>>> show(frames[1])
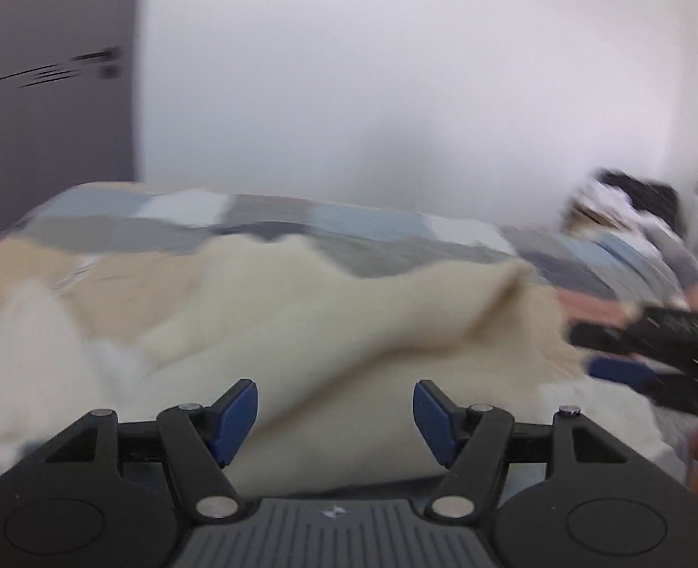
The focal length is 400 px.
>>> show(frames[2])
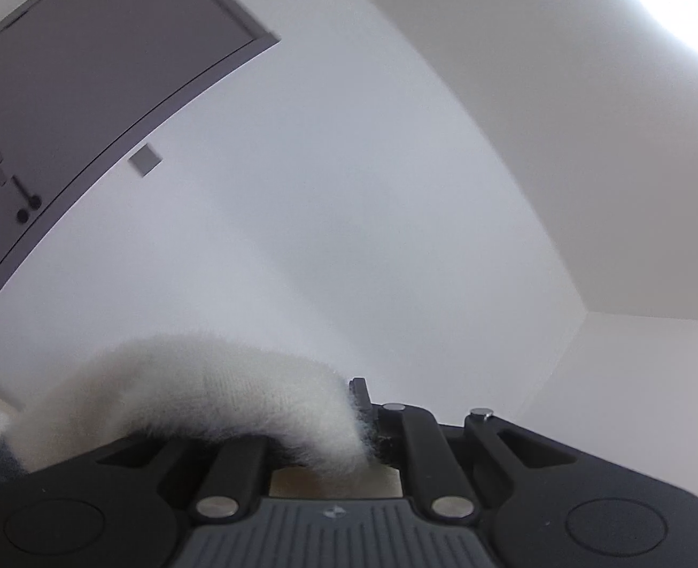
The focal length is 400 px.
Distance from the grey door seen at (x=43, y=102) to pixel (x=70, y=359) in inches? About 37.2 in
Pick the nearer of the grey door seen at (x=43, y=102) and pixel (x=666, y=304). The grey door seen at (x=43, y=102)
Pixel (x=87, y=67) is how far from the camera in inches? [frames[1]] About 39.5 in
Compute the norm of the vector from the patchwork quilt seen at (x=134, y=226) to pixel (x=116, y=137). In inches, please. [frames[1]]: About 27.6 in
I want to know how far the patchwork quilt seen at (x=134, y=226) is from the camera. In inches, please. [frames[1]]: About 27.7 in
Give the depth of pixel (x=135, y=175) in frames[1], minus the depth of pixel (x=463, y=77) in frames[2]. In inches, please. -7.9 in
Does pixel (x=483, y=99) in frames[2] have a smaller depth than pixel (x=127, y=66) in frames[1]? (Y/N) N
